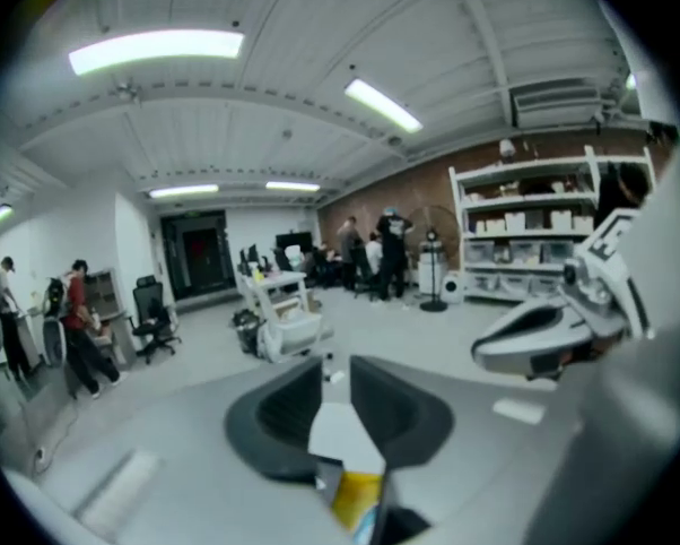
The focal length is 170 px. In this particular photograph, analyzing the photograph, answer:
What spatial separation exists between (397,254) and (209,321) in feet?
11.167

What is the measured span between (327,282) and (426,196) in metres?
2.876

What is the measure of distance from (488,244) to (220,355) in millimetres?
3513

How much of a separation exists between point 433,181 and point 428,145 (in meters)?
0.701

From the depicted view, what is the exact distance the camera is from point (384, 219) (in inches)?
91.80

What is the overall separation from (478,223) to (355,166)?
2.798 meters

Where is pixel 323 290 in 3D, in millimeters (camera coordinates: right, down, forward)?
(-388, 419, 3995)

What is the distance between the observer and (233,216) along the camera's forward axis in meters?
3.888

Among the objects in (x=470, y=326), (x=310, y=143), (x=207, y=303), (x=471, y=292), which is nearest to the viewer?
(x=470, y=326)

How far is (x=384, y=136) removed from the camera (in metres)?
2.201

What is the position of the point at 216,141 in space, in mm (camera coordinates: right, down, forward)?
(-1740, -1875, 1719)

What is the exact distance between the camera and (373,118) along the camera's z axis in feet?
6.212

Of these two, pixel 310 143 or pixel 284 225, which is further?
pixel 284 225

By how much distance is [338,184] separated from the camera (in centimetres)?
410.7

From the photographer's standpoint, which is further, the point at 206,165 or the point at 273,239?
the point at 273,239

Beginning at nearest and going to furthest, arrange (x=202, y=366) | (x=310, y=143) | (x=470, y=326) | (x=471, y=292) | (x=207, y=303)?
(x=202, y=366), (x=470, y=326), (x=471, y=292), (x=310, y=143), (x=207, y=303)

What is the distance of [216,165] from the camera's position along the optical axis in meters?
2.263

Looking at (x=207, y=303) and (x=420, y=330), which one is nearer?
(x=420, y=330)

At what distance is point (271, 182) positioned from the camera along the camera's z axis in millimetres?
3029

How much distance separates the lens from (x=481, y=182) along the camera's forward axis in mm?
1996

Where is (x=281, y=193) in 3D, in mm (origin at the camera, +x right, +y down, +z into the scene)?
(-1474, -2018, 3973)

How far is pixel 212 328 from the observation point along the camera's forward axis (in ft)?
7.465

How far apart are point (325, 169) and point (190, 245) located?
4.259 metres
